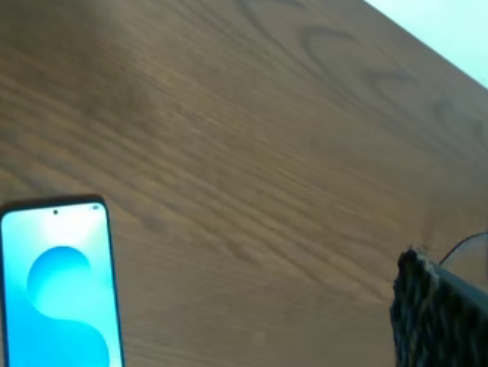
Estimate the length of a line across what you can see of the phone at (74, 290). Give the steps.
Real span ≈ 7.3 cm
Edges: (2, 296), (114, 287)
Span in pixels = √((114 - 2)² + (296 - 287)²) = 112 px
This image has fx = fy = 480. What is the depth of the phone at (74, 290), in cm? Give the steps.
Distance from the camera = focal length × real span / span in pixels = 480 × 7.3 / 112 = 31.3 cm
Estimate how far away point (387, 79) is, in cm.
58.4
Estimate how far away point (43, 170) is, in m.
0.335
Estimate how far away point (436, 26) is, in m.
0.618
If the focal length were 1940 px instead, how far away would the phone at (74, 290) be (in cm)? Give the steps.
Distance from the camera = focal length × real span / span in pixels = 1940 × 7.3 / 112 = 126.4 cm
